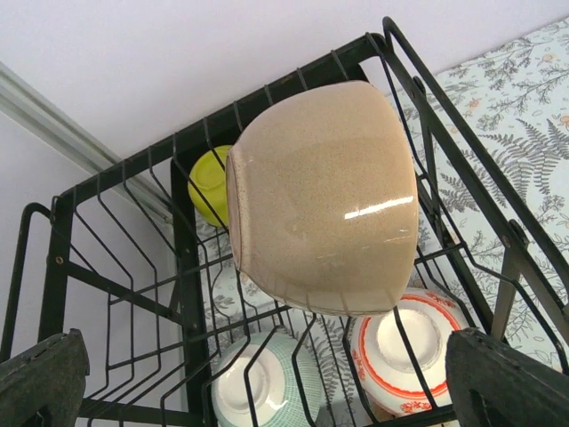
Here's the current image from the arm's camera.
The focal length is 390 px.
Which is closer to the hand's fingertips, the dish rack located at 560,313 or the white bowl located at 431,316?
The dish rack
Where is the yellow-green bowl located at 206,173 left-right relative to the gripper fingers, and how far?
7.1 centimeters left
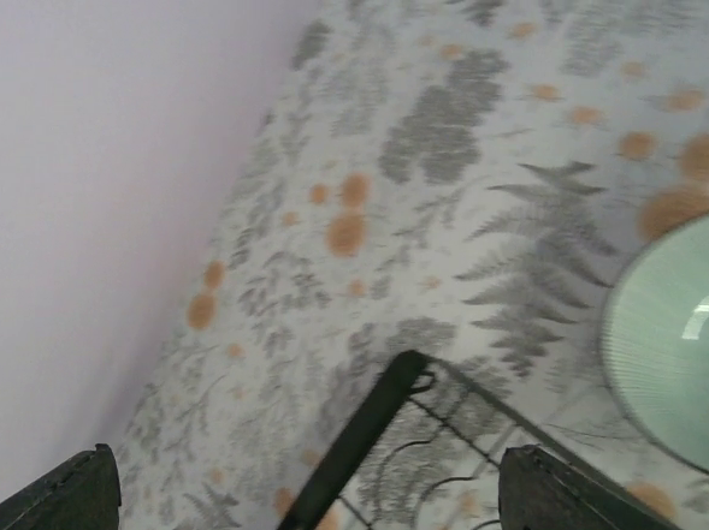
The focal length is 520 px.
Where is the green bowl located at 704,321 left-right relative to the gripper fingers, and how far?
18.6 centimeters right
